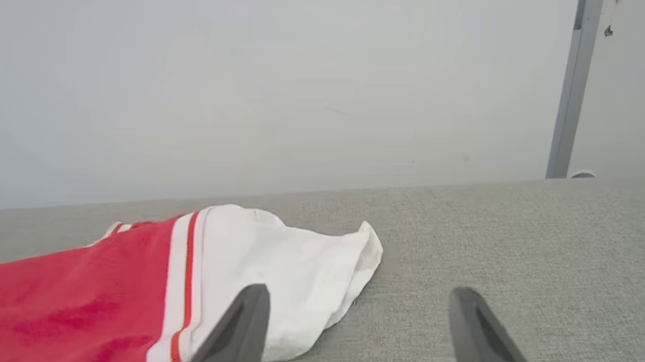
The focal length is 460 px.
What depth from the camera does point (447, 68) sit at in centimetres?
49.8

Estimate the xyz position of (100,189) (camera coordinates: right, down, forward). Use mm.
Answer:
(-265, 11, 567)

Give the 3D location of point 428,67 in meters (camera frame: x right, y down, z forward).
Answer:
(0.114, -0.122, 0.497)

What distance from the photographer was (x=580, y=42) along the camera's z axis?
0.519 m

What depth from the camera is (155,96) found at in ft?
1.699

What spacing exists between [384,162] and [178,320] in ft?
1.171

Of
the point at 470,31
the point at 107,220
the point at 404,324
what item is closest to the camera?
the point at 404,324

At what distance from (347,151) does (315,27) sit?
13.9 cm

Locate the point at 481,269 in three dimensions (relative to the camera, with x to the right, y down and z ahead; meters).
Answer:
(0.094, 0.053, 0.264)

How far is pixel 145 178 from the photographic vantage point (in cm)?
55.9

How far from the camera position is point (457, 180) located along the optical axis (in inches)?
21.63

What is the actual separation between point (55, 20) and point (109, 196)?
199 millimetres

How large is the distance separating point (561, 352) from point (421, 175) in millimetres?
356

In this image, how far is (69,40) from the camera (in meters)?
0.494

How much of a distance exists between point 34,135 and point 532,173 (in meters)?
0.580

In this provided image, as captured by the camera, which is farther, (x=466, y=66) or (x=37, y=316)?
(x=466, y=66)

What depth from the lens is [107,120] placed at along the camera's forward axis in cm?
53.0

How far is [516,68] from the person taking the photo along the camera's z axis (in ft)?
1.628

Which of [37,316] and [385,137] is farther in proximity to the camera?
[385,137]

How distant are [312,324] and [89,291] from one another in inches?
4.93

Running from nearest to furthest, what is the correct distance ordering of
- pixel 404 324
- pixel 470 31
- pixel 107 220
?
pixel 404 324 < pixel 107 220 < pixel 470 31

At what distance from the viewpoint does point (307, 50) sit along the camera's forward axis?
0.493 meters
